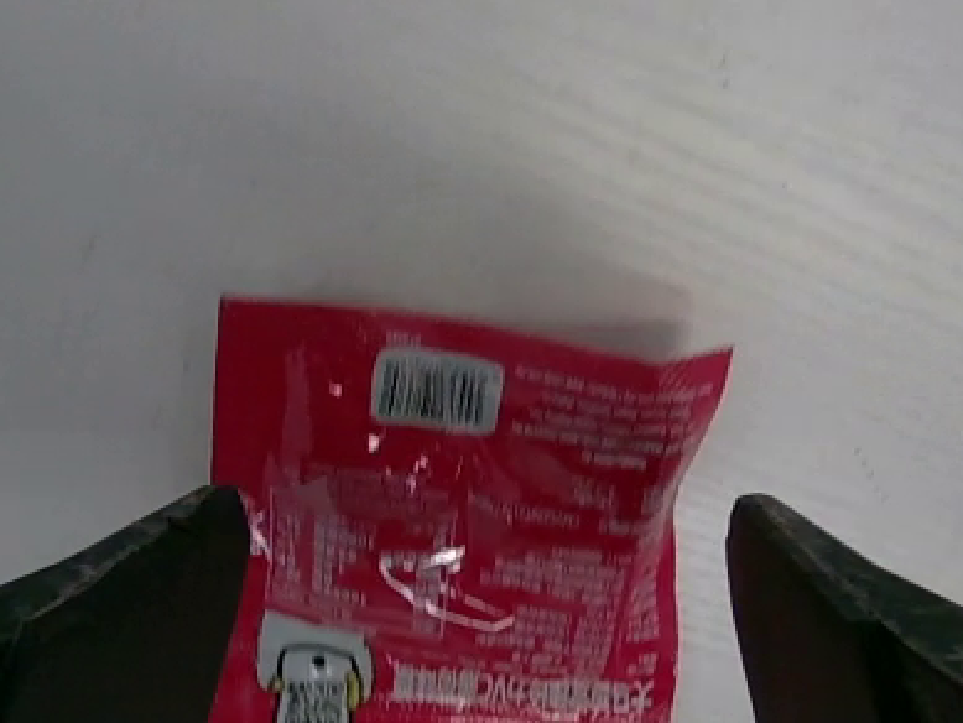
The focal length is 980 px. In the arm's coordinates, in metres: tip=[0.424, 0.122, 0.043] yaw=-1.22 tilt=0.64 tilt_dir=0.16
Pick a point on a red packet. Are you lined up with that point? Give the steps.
Red packet: pixel (461, 558)
Going straight down, the gripper lands at: (472, 482)
Offset right in the picture ≈ -0.002 m
Offset up in the picture ≈ -0.015 m
Picture right, in the arm's axes = (cos(yaw), sin(yaw)) = (cos(-1.22), sin(-1.22)) = (0.344, -0.939)
Picture up, in the arm's axes = (-sin(yaw), cos(yaw)) = (0.939, 0.344)
Move = offset right × picture right + offset up × picture up = -0.002 × (0.344, -0.939) + (-0.015) × (0.939, 0.344) = (-0.015, -0.003) m
Goal = tip + move = (0.424, 0.122) + (-0.015, -0.003) = (0.409, 0.119) m
Distance to move = √((-0.015)² + (-0.003)²) = 0.015 m
Lined up (within 0.02 m)? 0.015 < 0.02, so yes
